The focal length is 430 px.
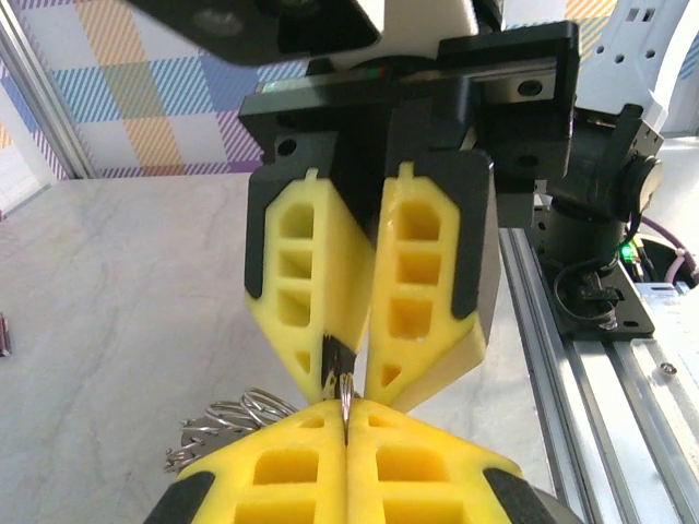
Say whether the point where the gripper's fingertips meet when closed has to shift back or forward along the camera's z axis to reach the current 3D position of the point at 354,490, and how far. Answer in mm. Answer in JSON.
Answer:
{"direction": "back", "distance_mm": 33}

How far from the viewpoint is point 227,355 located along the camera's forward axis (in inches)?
14.72

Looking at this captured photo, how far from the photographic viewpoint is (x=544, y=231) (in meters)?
0.443

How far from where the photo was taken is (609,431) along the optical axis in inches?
11.03

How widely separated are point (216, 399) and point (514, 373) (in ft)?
0.761

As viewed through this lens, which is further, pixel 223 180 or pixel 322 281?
pixel 223 180

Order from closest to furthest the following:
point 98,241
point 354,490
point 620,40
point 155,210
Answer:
point 354,490
point 620,40
point 98,241
point 155,210

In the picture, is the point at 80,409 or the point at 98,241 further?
the point at 98,241

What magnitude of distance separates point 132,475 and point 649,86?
0.448 metres

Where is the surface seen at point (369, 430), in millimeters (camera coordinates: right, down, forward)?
(5, 30, 76)

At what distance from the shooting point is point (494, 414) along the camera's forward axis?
30.0 centimetres

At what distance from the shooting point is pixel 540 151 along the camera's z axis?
122 mm

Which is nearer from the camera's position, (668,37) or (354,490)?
(354,490)

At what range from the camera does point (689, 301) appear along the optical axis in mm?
363

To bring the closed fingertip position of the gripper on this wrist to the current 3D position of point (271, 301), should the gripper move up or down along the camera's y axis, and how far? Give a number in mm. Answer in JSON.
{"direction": "up", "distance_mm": 25}

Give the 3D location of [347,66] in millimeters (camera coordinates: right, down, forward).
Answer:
(1, -59, 127)

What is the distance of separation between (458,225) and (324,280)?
0.036m

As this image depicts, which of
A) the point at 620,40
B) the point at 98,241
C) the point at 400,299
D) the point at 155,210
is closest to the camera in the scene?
the point at 400,299

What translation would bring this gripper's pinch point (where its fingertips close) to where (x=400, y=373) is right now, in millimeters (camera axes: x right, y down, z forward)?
(13, -9, 8)

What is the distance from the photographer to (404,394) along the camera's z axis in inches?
3.99

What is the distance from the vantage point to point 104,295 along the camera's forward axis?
0.464 metres

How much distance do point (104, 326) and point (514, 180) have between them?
41.8cm

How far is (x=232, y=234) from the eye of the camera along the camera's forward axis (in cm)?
53.4

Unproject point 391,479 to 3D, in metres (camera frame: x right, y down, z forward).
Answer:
(0.008, 0.037, 0.073)

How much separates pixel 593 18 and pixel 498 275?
59.6 centimetres

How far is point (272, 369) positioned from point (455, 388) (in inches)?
5.81

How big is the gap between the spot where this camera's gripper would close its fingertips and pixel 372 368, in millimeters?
16
